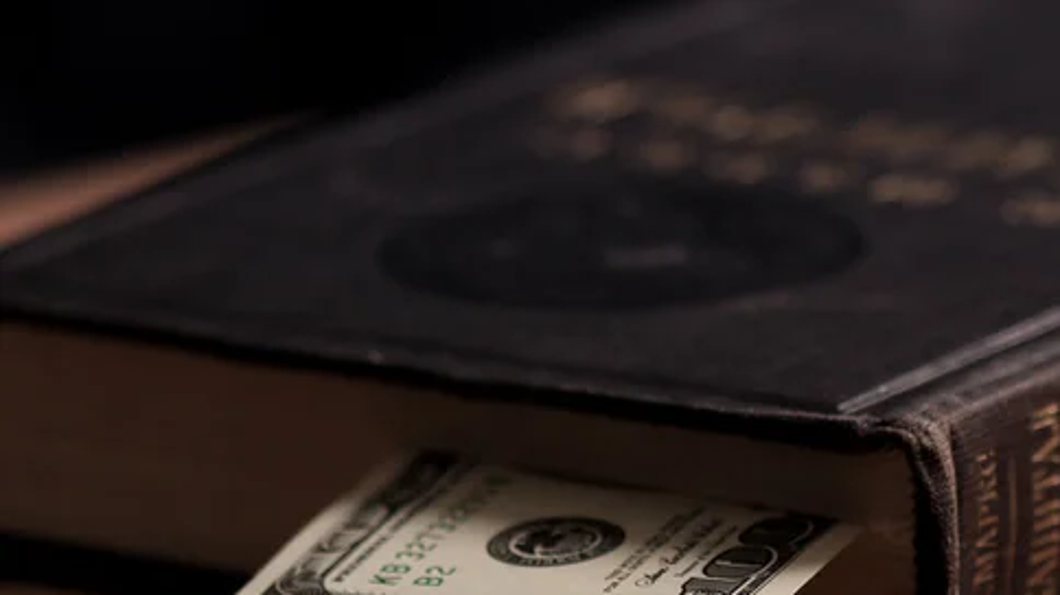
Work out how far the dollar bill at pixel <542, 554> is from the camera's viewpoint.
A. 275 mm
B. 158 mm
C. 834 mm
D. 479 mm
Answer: D. 479 mm
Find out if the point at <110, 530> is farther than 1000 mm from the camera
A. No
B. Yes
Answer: A. No
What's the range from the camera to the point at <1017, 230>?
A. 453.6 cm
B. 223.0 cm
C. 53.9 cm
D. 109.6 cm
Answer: C. 53.9 cm
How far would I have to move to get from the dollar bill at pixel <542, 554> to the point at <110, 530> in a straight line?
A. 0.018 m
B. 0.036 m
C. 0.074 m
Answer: C. 0.074 m
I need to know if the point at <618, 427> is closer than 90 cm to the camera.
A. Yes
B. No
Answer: A. Yes
